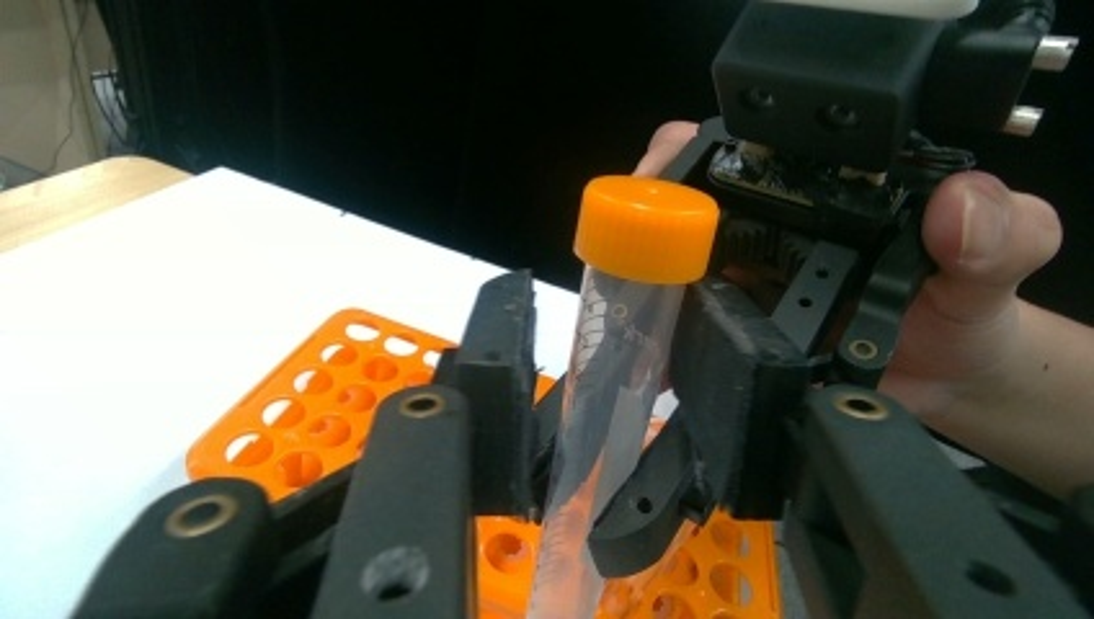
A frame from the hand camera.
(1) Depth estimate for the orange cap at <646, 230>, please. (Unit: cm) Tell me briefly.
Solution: Along the camera's viewing axis, the orange cap at <646, 230> is 8.0cm out.
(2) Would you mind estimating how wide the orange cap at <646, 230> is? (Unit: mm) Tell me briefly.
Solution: The orange cap at <646, 230> is approximately 21mm in width.
